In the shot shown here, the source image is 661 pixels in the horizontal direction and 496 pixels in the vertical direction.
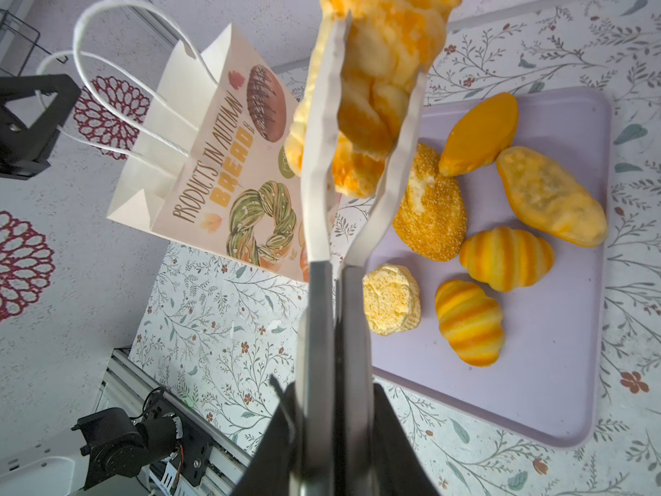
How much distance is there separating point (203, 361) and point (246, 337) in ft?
0.37

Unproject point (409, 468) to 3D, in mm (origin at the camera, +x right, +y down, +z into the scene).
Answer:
(18, 46, 62)

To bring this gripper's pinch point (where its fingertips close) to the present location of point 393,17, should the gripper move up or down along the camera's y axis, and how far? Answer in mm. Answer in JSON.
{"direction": "up", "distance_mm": 132}

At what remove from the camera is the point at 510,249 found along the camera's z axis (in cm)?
29.2

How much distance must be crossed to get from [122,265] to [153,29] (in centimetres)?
54.9

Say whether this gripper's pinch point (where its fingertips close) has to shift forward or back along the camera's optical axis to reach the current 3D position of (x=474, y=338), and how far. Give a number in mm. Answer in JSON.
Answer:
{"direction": "forward", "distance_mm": 200}

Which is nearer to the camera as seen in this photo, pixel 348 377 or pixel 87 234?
pixel 348 377

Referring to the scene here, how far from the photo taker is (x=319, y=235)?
90mm

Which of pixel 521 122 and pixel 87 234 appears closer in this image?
pixel 521 122

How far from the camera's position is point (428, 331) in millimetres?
357

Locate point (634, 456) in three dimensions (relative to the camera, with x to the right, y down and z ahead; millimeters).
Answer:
(275, 176, 248)

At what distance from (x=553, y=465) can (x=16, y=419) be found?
917 millimetres

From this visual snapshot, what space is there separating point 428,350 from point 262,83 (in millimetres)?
352

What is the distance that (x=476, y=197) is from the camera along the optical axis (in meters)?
0.37

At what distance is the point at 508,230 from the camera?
0.996 feet

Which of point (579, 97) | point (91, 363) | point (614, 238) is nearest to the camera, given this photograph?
point (614, 238)

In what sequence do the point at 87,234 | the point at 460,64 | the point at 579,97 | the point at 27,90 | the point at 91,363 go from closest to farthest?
the point at 27,90, the point at 579,97, the point at 460,64, the point at 87,234, the point at 91,363

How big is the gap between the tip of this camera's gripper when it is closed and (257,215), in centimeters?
25.8

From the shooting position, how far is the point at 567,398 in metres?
0.28

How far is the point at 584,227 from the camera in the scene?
0.915ft

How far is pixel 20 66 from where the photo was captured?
1.632ft

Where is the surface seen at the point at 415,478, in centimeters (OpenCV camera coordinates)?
(1.8, 4.6, 6.0)

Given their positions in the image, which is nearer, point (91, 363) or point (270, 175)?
point (270, 175)

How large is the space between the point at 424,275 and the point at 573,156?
0.717 feet

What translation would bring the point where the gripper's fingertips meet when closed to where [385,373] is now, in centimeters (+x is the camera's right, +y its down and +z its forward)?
(7.2, 10.6, 27.3)

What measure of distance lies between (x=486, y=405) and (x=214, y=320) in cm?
47.6

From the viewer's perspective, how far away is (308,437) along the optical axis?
2.72 inches
